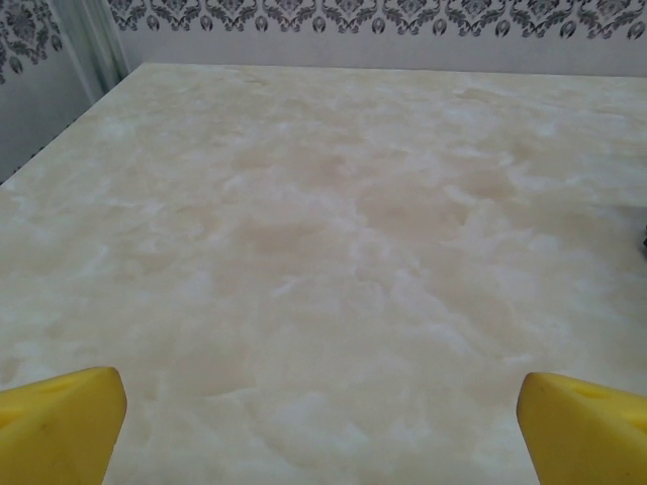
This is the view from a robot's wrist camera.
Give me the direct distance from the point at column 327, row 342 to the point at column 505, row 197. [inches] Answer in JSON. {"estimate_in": 6.4}
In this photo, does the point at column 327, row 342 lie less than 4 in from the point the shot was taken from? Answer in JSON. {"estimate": false}
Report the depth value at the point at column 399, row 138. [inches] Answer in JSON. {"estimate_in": 12.6}
